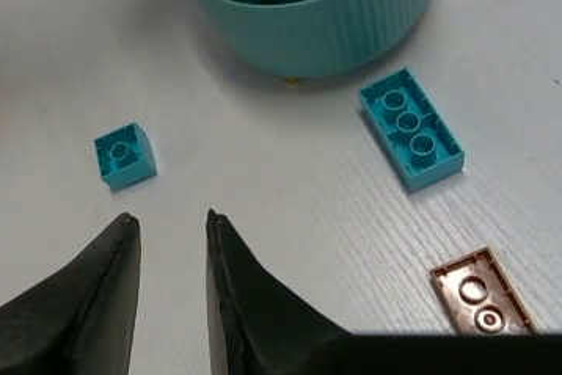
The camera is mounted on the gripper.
The maximum extent of the small teal lego near <415, 138> is roughly 6.8 cm.
The small teal lego near <415, 138> measures 3.6 cm across.
